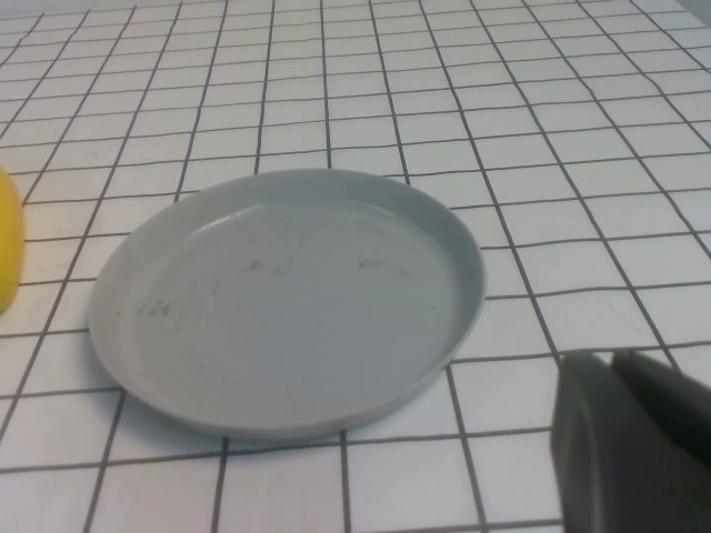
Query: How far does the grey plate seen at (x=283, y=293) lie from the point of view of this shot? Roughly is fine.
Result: 34 centimeters
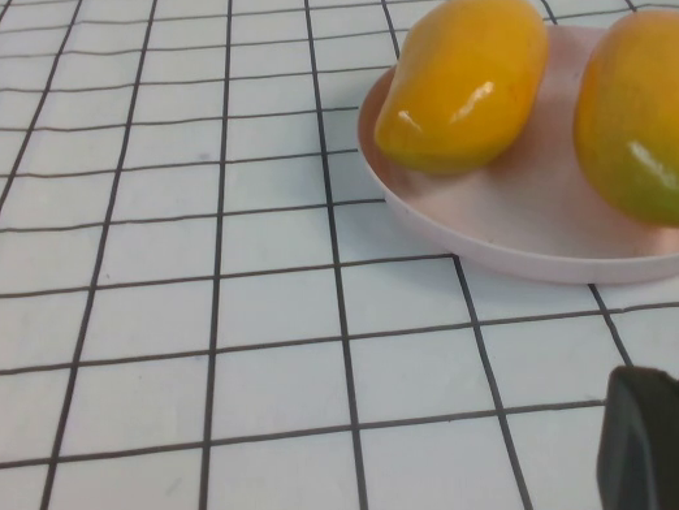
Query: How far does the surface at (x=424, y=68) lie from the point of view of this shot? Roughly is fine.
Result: 32 centimeters
